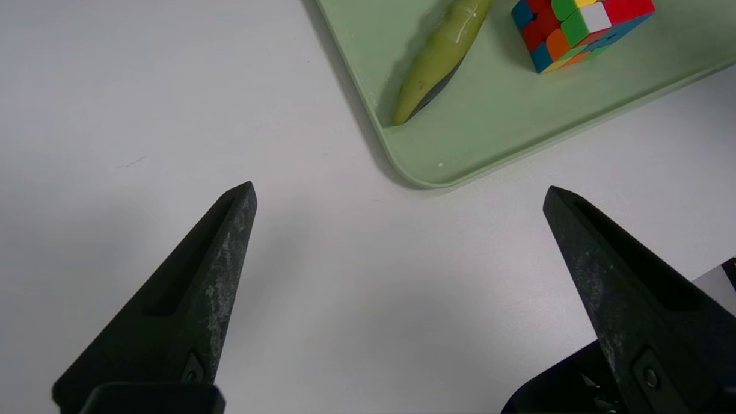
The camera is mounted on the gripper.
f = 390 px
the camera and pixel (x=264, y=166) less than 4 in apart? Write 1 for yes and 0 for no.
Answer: 0
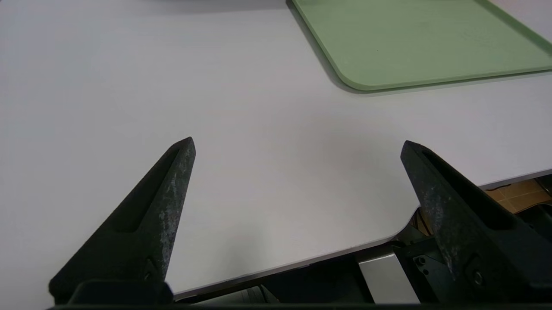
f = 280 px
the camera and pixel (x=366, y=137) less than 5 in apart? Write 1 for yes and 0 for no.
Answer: 0
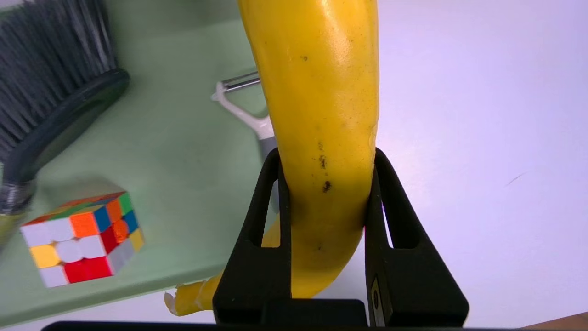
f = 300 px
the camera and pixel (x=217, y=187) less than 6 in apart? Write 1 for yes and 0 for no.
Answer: 0
